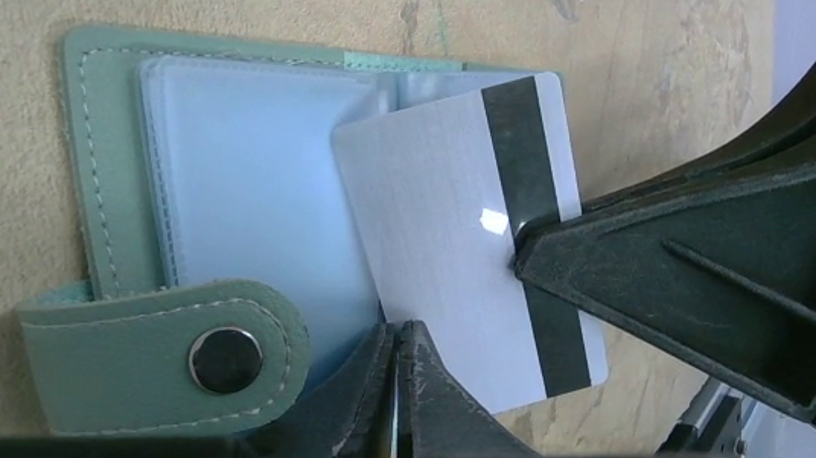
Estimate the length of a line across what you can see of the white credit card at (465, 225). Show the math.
Real span ≈ 8.3 cm
Edges: (442, 87), (497, 411)
Apparent span = √((497 - 442)² + (411 - 87)²) = 329 px
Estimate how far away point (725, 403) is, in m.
0.42
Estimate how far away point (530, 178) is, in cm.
14.2
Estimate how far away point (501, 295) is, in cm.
14.5
